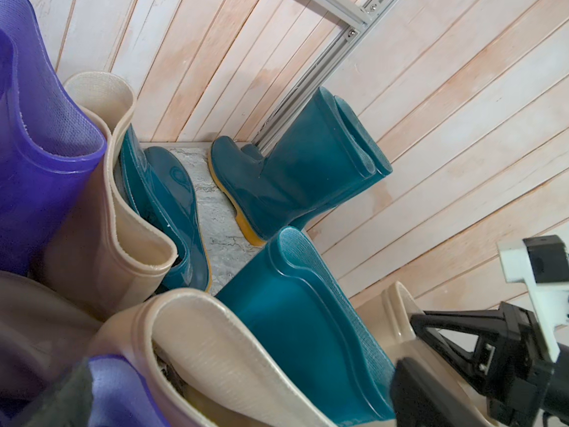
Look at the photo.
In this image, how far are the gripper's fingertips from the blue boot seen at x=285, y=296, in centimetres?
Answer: The distance separating the blue boot seen at x=285, y=296 from the fingertips is 20.2 centimetres.
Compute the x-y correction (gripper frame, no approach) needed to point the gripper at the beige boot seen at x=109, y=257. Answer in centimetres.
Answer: In the gripper's frame, pointing the fingers straight at the beige boot seen at x=109, y=257 calls for a shift of 8.2 centimetres left and 4.4 centimetres down.
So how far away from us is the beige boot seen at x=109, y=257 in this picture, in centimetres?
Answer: Along the camera's viewing axis, the beige boot seen at x=109, y=257 is 20.8 centimetres out.
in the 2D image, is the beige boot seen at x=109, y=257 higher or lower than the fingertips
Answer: The beige boot seen at x=109, y=257 is higher in the 2D image.
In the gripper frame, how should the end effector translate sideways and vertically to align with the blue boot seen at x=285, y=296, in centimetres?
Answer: The sideways and vertical offset from the gripper's axis to the blue boot seen at x=285, y=296 is 3.8 centimetres right and 12.4 centimetres down.
